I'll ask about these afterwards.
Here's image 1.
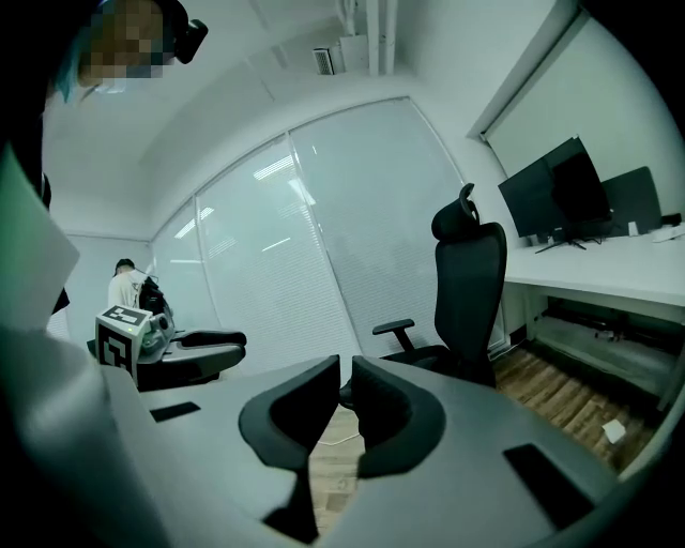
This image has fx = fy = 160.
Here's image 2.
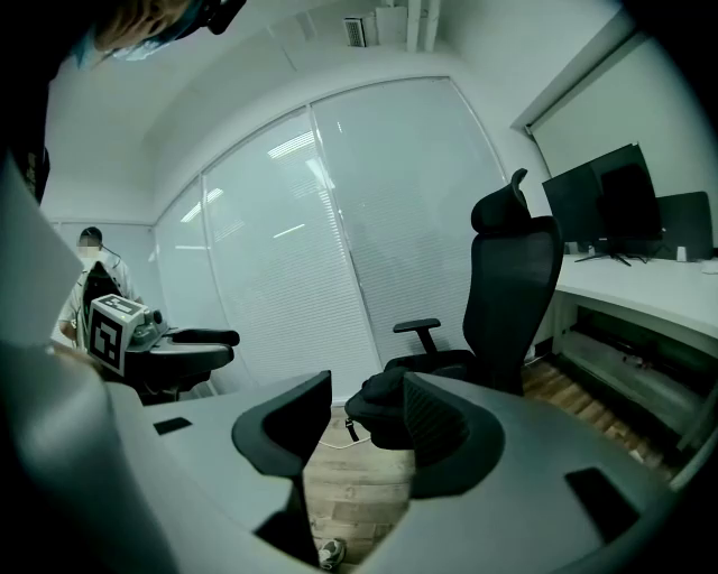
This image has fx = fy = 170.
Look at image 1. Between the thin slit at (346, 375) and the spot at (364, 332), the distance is 0.41 m.
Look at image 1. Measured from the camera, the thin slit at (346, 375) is 1.19 m away.
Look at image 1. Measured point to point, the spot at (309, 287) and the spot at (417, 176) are 1.24 m apart.
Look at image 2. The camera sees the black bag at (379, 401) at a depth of 0.32 m.
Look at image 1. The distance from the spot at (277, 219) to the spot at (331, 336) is 1.04 m.
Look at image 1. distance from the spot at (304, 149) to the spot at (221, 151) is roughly 1.11 m
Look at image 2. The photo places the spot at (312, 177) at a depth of 1.06 m.
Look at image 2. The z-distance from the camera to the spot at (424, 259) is 1.05 m.
